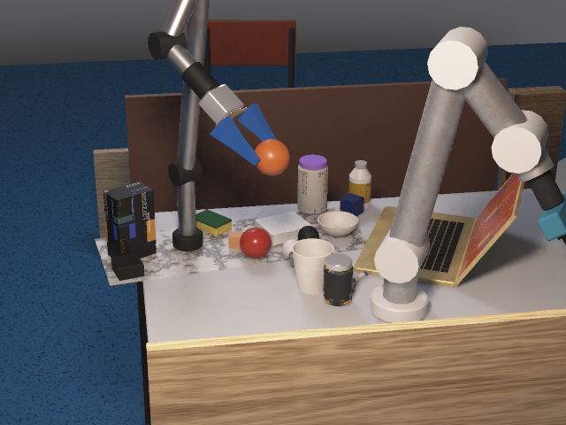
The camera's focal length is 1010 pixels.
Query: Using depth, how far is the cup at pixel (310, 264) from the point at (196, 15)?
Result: I get 0.57 metres.
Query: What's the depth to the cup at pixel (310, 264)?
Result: The depth is 2.16 metres.
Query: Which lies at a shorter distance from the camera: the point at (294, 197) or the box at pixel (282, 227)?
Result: Going with the box at pixel (282, 227).
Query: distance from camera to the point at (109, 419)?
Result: It's roughly 3.29 metres from the lens.
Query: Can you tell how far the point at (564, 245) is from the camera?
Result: About 2.42 metres.
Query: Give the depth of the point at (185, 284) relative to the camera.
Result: Depth: 2.24 metres.
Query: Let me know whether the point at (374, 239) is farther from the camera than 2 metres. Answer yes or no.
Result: yes
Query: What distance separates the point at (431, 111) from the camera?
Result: It's 1.91 metres away.
